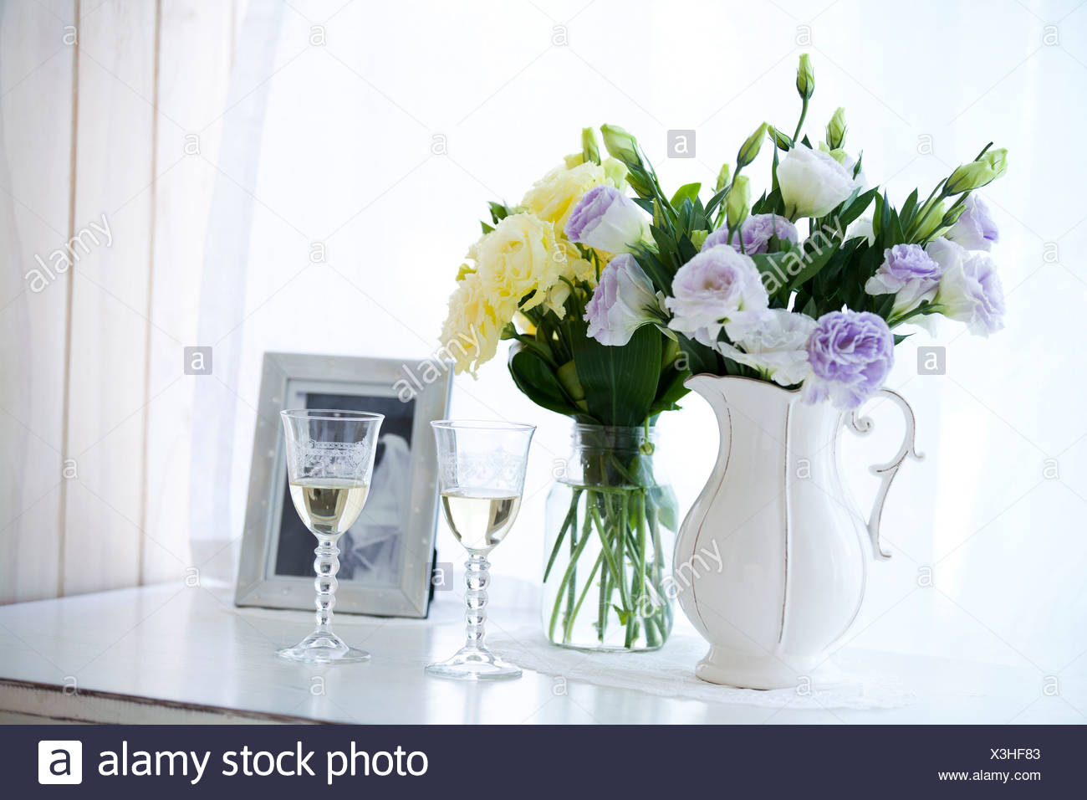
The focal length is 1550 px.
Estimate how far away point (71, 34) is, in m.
1.385
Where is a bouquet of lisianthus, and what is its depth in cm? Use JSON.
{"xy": [699, 317], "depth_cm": 97.0}
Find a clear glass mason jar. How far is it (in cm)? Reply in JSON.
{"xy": [609, 544], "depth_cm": 114.5}
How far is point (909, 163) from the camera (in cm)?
126.6
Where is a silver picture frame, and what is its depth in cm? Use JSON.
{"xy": [390, 503], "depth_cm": 132.2}
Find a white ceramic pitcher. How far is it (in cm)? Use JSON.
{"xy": [778, 535], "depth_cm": 104.4}
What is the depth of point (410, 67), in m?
1.411
